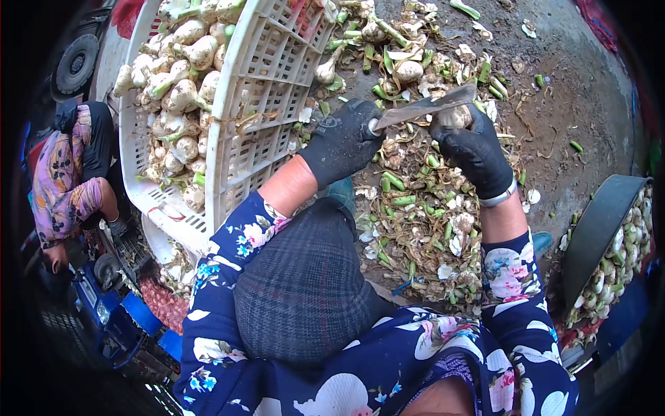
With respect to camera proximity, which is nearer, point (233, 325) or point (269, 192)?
point (233, 325)

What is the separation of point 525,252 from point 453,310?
22.25 inches

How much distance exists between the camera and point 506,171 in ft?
0.64

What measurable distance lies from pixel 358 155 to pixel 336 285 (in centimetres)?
14.7

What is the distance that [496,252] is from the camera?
22.4 centimetres

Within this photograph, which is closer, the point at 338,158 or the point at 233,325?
the point at 233,325

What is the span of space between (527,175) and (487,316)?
0.40 meters

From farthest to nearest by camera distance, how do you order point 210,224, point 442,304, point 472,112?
point 442,304 > point 210,224 > point 472,112

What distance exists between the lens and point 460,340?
0.15m

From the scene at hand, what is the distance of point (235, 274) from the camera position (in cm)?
21.2

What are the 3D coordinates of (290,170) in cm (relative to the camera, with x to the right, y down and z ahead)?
(-6.7, -4.7, 24.2)

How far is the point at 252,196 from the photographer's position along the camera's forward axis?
24.6cm

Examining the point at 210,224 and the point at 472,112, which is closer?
the point at 472,112

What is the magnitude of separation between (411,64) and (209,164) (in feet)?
1.23

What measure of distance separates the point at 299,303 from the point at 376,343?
0.07 meters

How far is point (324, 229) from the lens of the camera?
0.922ft

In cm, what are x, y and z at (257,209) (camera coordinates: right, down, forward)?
(-10.6, -0.1, 23.7)

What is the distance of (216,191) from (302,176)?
5.04 inches

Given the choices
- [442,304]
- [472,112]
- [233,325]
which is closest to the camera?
[233,325]

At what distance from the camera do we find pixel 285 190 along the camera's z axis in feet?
0.78

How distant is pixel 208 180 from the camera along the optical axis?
8.80 inches

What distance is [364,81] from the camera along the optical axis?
39.4 centimetres

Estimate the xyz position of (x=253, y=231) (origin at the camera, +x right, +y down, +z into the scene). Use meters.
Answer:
(-0.111, 0.026, 0.234)
